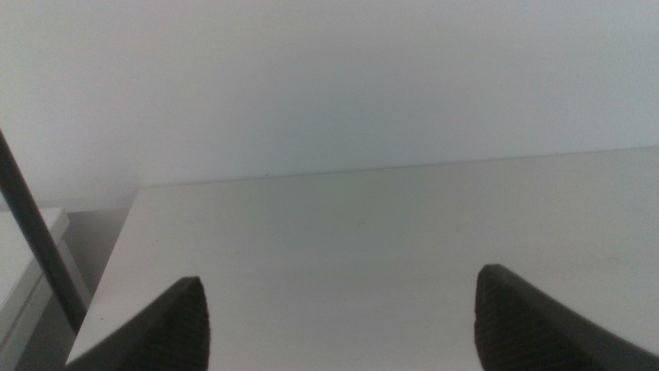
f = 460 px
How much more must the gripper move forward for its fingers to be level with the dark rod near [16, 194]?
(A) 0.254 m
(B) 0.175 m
(A) 0.254 m
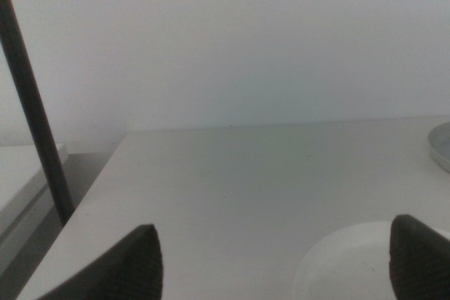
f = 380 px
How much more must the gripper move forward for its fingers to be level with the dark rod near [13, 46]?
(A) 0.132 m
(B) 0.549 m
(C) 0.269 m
(C) 0.269 m
